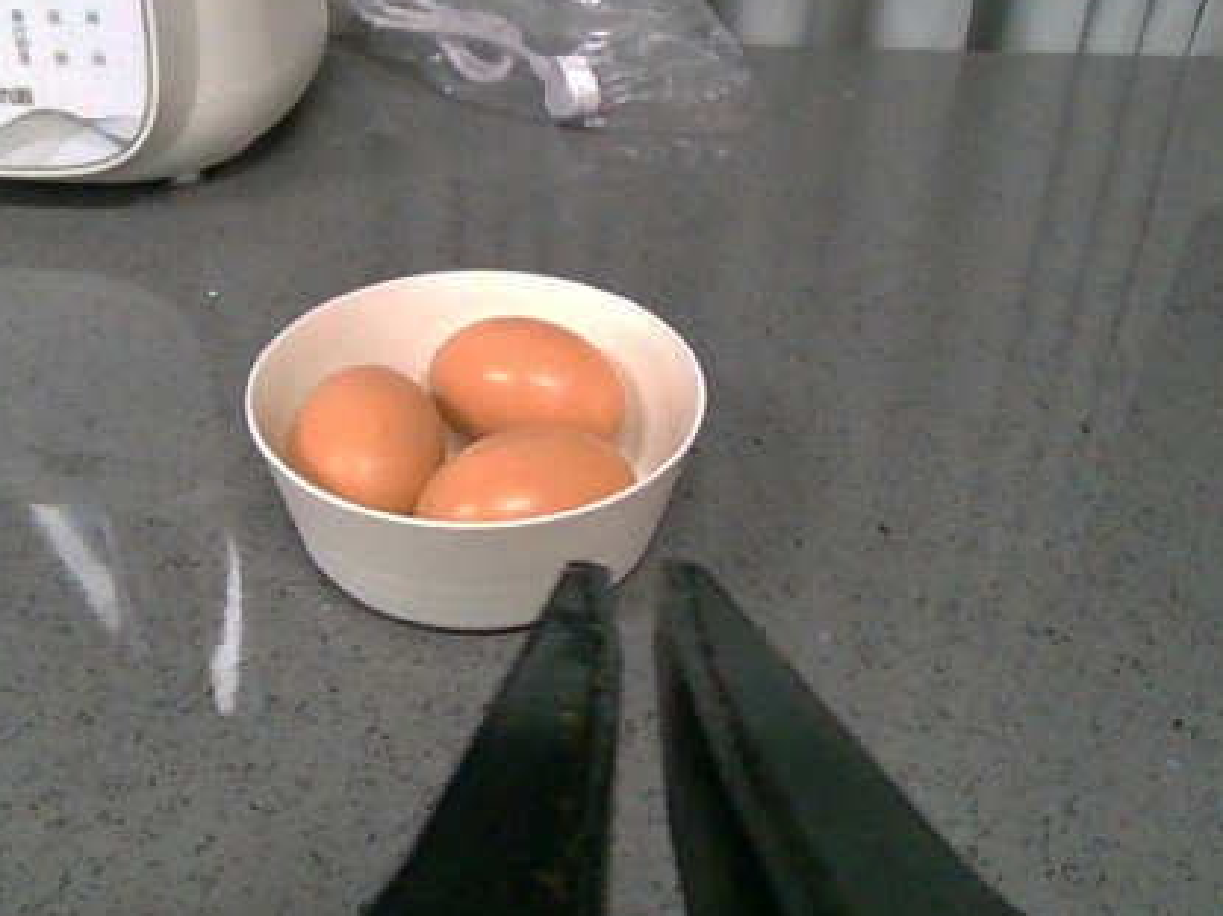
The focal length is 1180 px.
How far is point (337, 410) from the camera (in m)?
0.304
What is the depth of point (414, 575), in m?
0.273
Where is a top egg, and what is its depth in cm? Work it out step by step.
Position in the image: (511, 372)
Edges: (428, 377), (617, 377)
Size in pixels = 617 - 428 = 189 px
True size ≈ 5.4 cm
Distance = focal length · true size / size in pixels = 1180 · 5.4 / 189 = 33.7 cm
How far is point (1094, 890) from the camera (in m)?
0.232
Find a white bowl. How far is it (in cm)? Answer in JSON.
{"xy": [425, 572], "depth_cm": 27.1}
